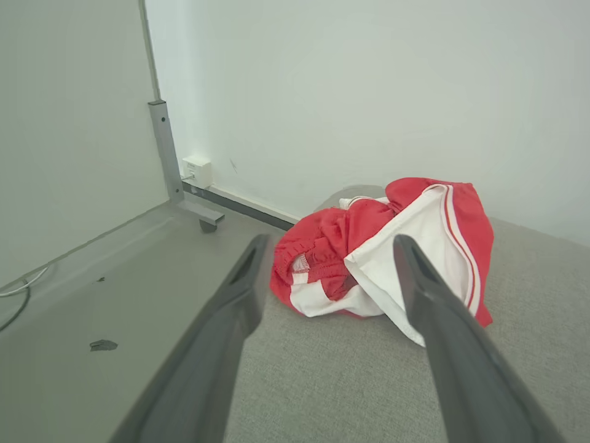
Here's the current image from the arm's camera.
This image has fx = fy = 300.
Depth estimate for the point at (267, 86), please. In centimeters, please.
81.0 cm

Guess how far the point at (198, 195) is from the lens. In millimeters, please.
1111 mm

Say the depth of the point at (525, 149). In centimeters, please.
56.4 cm

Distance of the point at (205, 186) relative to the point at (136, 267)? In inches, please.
14.2 in

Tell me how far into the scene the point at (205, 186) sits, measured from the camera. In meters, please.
1.071 m

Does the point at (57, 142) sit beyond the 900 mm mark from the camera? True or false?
False

